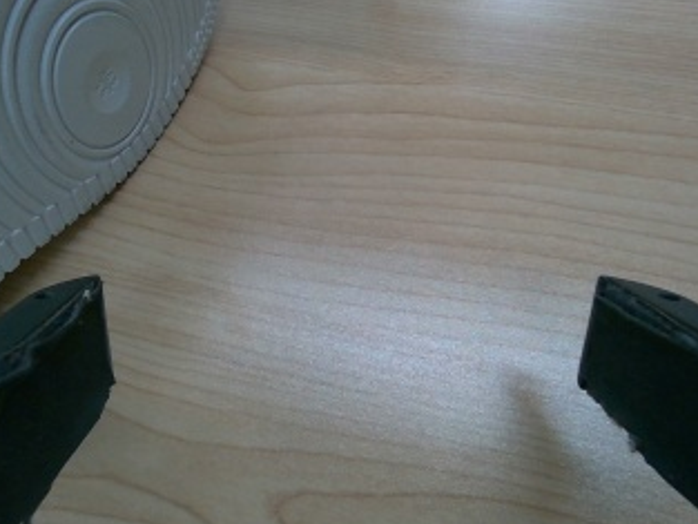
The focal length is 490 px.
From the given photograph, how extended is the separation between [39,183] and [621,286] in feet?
0.422

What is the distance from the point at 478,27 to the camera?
175 millimetres

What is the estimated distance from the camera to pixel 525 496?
0.107m

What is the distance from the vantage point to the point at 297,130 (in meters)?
0.155

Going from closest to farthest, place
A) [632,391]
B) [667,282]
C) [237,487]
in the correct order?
[632,391] → [237,487] → [667,282]

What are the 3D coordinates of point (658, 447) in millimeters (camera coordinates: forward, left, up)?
(77, -46, -28)

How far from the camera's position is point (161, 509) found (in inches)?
4.15

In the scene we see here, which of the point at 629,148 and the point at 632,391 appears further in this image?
the point at 629,148

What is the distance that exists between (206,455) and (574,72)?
0.158 metres

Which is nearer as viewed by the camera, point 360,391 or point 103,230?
point 360,391

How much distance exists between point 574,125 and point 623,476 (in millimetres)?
97

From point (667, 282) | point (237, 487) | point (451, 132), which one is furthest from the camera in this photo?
point (451, 132)

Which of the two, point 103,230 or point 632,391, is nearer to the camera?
point 632,391

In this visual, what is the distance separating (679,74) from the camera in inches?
6.30

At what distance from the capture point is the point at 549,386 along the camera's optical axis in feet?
0.383

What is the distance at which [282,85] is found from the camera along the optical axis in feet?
0.542

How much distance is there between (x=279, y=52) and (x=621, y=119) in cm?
11.3

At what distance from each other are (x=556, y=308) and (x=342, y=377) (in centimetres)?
5.6

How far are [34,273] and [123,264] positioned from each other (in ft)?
0.090

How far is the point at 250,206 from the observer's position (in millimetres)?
143

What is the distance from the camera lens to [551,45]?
0.168 meters

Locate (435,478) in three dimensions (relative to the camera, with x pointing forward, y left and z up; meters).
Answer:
(0.108, -0.019, -0.047)

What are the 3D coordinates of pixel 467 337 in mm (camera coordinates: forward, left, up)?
(123, -29, -19)
